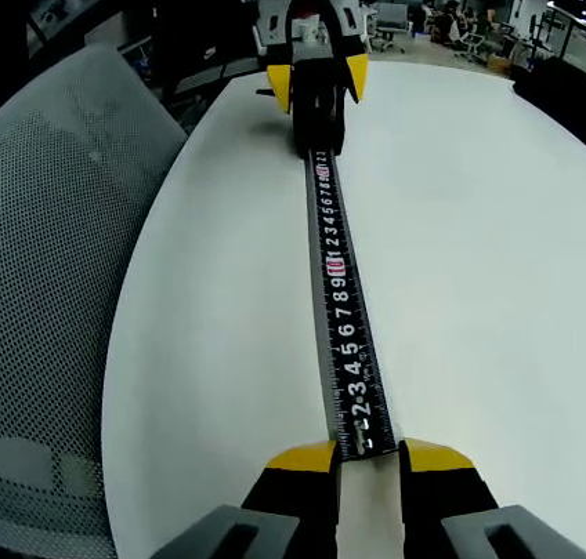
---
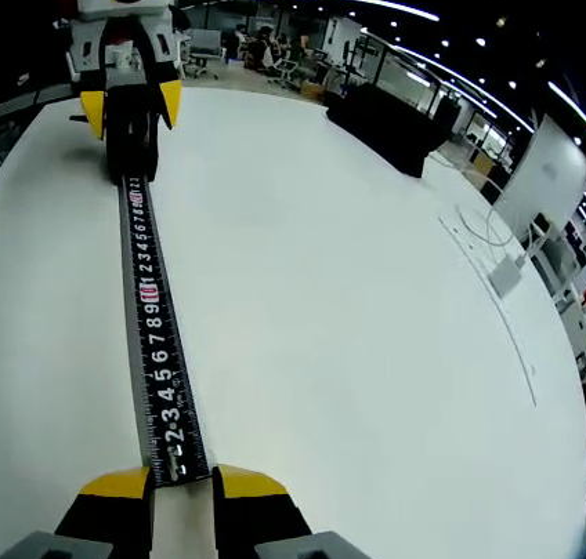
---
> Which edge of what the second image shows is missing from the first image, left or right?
right
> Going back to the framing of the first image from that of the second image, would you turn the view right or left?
left
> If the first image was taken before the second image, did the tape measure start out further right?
yes
